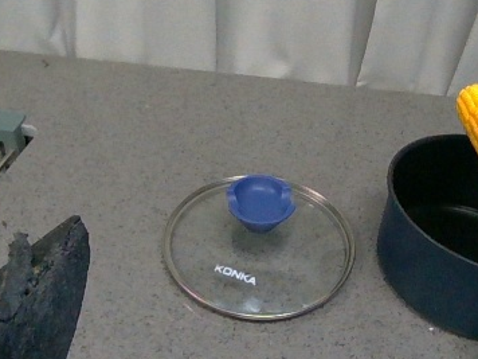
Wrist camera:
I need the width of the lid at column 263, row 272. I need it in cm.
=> 16.7 centimetres
